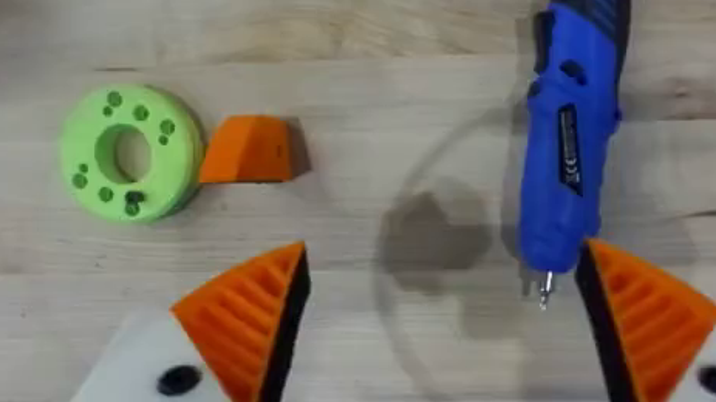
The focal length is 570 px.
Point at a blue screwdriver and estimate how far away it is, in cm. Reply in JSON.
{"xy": [585, 20], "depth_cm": 31.6}
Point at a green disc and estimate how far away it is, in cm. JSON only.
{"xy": [116, 109], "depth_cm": 35.7}
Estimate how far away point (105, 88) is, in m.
0.36
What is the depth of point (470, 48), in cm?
35.8
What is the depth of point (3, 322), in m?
0.40
